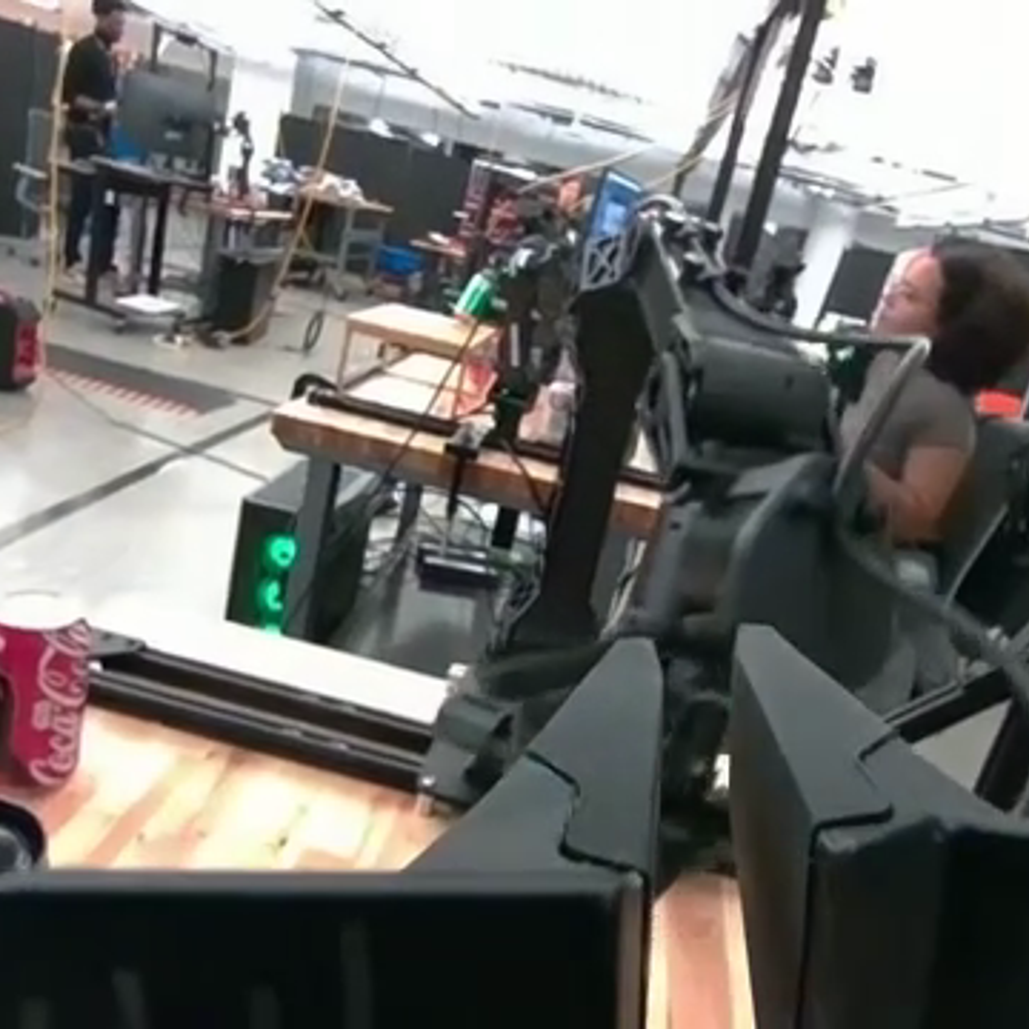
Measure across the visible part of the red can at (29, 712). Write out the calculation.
Real size ≈ 12.8 cm
Endpoints: (25, 787), (36, 593)
Apparent size = √((36 - 25)² + (787 - 593)²) = 194 px
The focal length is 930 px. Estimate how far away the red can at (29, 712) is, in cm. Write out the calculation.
Depth = focal length · real size / apparent size = 930 · 12.8 / 194 = 61.4 cm
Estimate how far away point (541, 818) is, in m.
0.063
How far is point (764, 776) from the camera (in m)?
0.073
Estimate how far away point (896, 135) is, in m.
4.560
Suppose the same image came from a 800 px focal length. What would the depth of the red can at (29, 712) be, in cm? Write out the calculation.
Depth = focal length · real size / apparent size = 800 · 12.8 / 194 = 52.8 cm
